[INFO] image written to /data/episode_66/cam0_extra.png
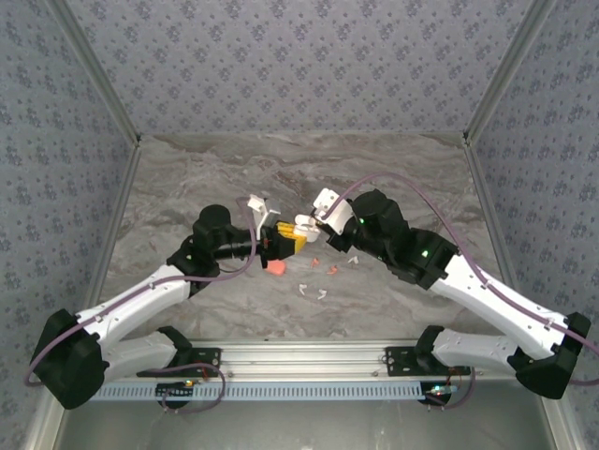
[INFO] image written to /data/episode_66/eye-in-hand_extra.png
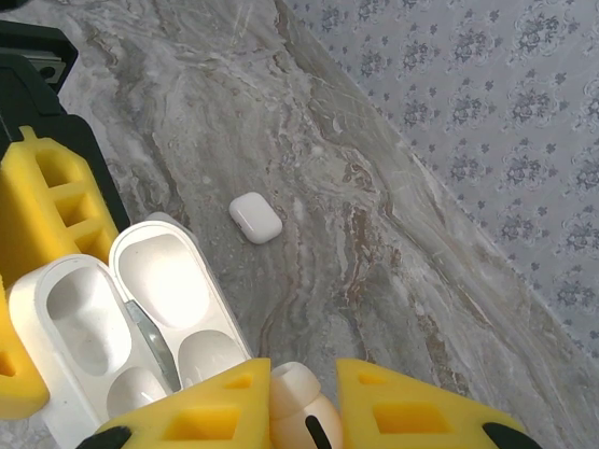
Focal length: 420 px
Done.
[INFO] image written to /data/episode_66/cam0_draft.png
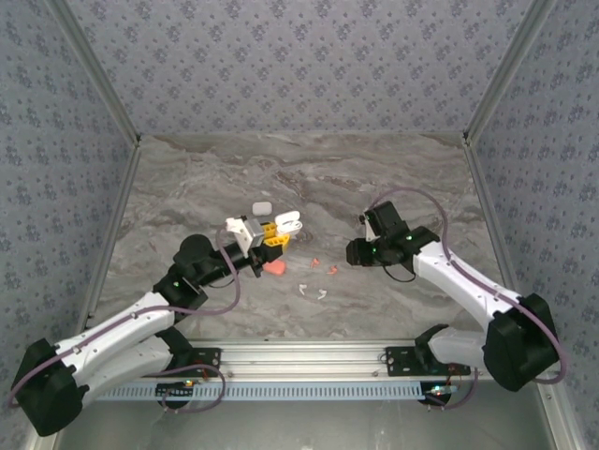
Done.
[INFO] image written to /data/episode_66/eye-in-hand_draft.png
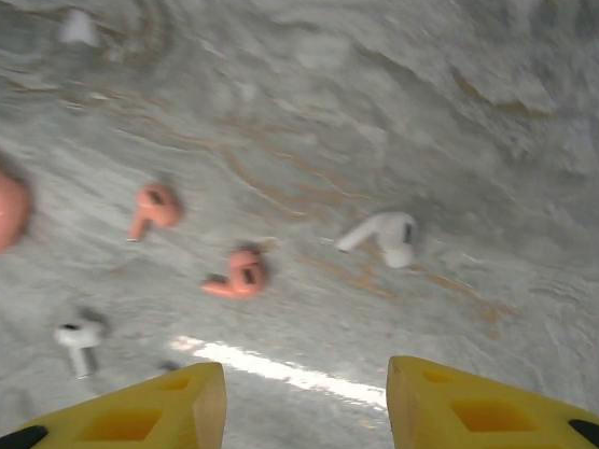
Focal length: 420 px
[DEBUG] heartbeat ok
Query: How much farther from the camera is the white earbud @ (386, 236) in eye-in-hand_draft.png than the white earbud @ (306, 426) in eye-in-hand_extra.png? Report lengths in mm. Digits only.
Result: 80
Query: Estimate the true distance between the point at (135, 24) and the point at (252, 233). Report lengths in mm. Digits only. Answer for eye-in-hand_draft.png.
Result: 120
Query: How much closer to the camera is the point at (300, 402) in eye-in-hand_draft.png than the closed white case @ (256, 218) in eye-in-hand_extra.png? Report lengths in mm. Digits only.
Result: 268
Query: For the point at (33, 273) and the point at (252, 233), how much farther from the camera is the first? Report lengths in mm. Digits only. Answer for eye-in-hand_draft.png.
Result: 42
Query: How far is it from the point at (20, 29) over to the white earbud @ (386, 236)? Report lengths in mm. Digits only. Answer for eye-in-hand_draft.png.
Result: 227
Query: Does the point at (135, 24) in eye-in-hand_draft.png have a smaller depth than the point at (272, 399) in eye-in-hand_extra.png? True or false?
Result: False
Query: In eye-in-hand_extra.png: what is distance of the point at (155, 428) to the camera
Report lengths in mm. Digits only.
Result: 65
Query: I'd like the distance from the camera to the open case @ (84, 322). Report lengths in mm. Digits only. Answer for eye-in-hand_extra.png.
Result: 101
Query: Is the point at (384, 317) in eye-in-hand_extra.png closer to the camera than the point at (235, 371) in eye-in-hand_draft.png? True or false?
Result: False
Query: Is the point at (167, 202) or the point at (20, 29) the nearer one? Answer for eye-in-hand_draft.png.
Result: point at (167, 202)
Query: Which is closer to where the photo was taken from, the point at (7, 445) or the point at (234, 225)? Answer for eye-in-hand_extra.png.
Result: point at (7, 445)
